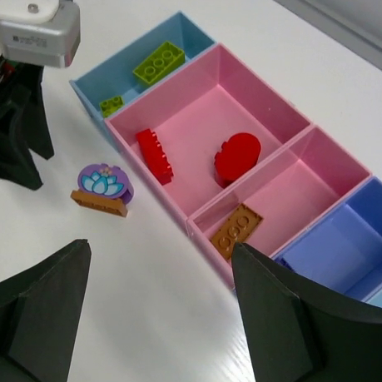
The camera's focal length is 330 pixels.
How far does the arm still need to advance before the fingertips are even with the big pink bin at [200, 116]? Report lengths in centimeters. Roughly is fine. 29 centimeters
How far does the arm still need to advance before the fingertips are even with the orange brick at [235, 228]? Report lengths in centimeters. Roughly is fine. 14 centimeters
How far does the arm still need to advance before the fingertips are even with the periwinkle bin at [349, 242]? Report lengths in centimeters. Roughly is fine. 12 centimeters
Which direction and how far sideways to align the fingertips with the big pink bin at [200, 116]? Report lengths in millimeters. 53 millimeters right
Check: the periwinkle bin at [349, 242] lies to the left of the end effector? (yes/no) No
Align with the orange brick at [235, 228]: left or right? Right
